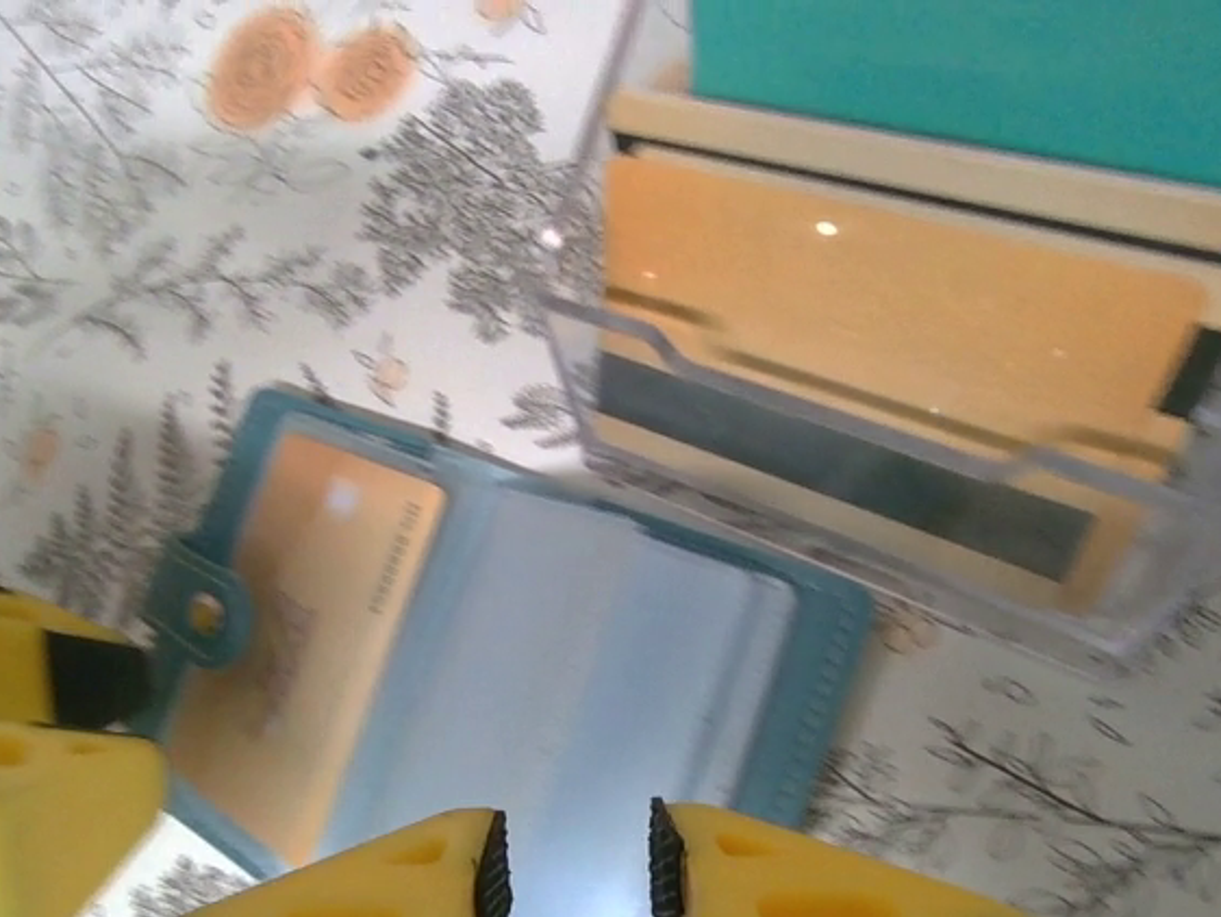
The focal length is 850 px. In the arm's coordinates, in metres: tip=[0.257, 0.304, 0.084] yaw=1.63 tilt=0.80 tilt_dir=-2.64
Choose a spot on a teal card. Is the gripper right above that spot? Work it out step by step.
Teal card: pixel (954, 66)
Going straight down, the gripper lands at: (731, 804)
Gap right in the image ≈ 0.050 m
Gap up in the image ≈ 0.100 m
Image right, in the arm's axes = (cos(yaw), sin(yaw)) = (cos(1.63), sin(1.63)) = (-0.059, 0.998)
Image up, in the arm's axes = (-sin(yaw), cos(yaw)) = (-0.998, -0.059)
Move = gap right × image right + gap up × image up = 0.050 × (-0.059, 0.998) + 0.100 × (-0.998, -0.059) = (-0.103, 0.044) m
New position = tip + move = (0.257, 0.304) + (-0.103, 0.044) = (0.154, 0.348) m
Distance to move = √((-0.103)² + 0.044²) = 0.112 m
Lined up (within 0.02 m)? 0.112 ≥ 0.02, so no
